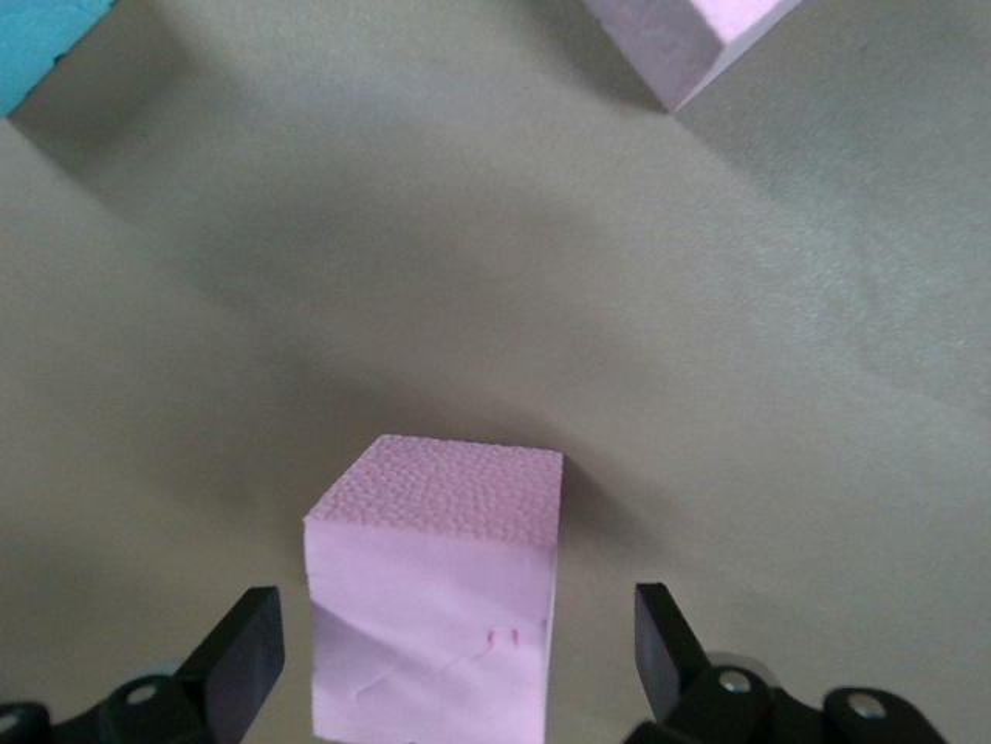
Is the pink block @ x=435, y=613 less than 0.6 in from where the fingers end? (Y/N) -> N
